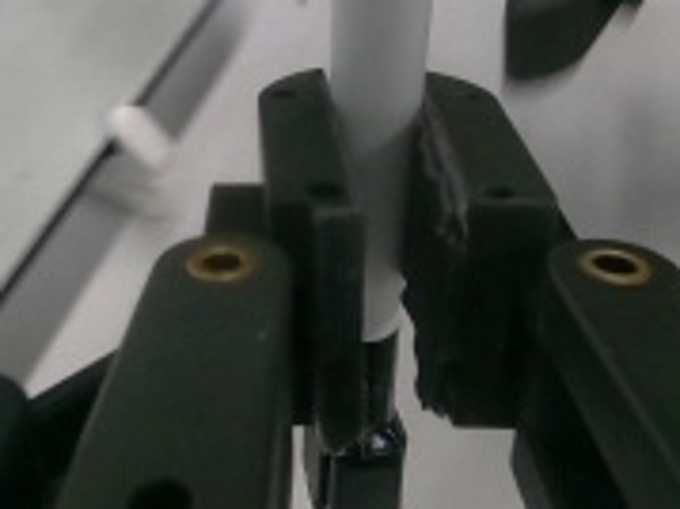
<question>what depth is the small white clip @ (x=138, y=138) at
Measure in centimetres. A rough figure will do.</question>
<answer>23 centimetres or so.</answer>
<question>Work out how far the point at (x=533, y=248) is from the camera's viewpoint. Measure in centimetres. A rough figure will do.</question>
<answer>Maybe 8 centimetres.</answer>
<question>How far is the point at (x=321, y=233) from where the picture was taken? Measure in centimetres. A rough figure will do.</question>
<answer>About 8 centimetres from the camera.</answer>
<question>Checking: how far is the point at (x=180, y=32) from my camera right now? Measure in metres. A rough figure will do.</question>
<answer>The point at (x=180, y=32) sits about 0.26 metres away.</answer>
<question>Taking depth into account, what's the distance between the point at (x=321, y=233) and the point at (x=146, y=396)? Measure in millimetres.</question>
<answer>About 26 millimetres.</answer>
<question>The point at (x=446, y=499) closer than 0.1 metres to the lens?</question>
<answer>no</answer>
